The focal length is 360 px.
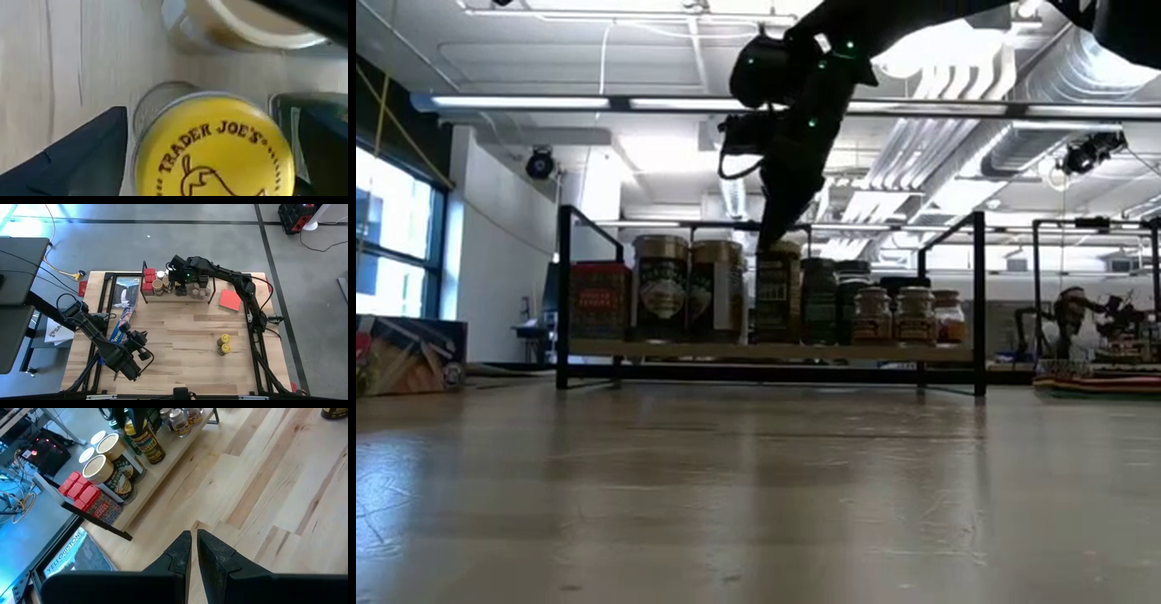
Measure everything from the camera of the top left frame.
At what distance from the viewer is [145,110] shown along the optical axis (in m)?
0.210

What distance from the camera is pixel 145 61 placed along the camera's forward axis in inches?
8.19

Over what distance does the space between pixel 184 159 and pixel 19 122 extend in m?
0.182

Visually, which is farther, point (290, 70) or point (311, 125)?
point (290, 70)

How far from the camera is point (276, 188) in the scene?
0.103 m

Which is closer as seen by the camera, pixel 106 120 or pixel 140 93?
pixel 106 120

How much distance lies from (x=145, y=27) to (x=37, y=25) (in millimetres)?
85

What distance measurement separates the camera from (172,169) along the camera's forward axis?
99 mm

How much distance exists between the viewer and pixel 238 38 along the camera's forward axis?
106 millimetres

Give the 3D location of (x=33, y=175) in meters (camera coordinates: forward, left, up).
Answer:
(0.066, 0.025, -0.014)

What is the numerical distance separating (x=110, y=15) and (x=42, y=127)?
9.7cm

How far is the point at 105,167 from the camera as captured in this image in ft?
0.281

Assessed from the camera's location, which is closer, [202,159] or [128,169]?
[202,159]

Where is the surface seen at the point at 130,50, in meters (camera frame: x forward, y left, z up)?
(0.207, 0.025, 0.028)

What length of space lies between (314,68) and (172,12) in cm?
9.5

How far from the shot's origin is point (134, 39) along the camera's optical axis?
0.206 m

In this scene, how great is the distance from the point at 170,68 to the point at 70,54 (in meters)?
0.079

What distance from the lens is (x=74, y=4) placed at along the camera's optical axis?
24.3 cm

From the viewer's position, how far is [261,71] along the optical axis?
21.5 centimetres

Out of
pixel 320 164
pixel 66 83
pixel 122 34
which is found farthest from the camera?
pixel 66 83

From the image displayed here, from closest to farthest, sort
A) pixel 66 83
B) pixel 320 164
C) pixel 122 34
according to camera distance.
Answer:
pixel 320 164 < pixel 122 34 < pixel 66 83

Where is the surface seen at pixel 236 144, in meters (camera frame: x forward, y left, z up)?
(0.100, -0.017, -0.013)

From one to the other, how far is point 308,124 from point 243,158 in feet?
0.067
